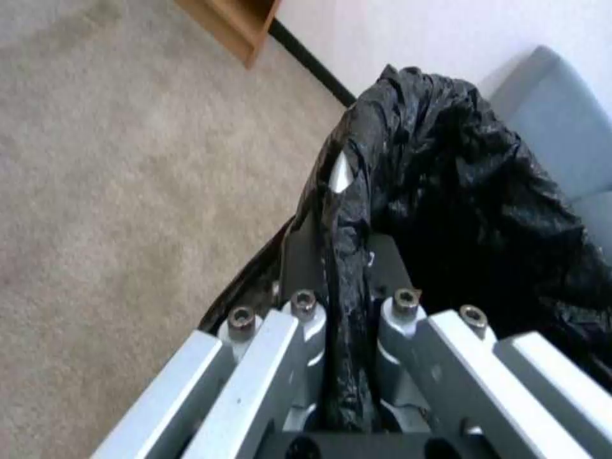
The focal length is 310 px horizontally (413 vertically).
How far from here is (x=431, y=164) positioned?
7.62 inches

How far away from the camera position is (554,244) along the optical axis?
212 millimetres

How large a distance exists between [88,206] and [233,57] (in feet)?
1.978

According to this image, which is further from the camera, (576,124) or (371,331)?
(576,124)

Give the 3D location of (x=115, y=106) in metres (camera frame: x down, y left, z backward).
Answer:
(-0.162, 0.342, -0.551)

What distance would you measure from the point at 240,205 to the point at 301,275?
0.548 m

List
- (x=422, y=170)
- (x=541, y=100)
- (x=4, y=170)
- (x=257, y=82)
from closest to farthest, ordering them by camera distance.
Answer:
(x=422, y=170), (x=4, y=170), (x=257, y=82), (x=541, y=100)

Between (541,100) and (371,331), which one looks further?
(541,100)

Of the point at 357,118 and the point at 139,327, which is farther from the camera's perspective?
the point at 139,327

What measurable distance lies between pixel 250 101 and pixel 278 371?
848 mm

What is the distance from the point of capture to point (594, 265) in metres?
0.208

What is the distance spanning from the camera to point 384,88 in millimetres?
158

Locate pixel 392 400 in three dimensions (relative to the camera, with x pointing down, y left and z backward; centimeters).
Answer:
(3.8, -2.5, -9.2)

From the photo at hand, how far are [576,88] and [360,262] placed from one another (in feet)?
4.489

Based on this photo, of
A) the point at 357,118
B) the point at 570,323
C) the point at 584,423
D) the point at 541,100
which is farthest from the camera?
the point at 541,100

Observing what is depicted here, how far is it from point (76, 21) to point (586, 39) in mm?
1566

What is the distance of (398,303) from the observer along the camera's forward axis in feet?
0.284

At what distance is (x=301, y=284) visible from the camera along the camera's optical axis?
0.322ft

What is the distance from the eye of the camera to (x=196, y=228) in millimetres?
534

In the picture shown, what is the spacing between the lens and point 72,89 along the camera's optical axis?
513 millimetres

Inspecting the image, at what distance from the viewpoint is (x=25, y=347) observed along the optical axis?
326 millimetres

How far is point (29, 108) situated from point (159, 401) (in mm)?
564

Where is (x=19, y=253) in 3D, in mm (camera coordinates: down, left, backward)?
(22, 337, -361)
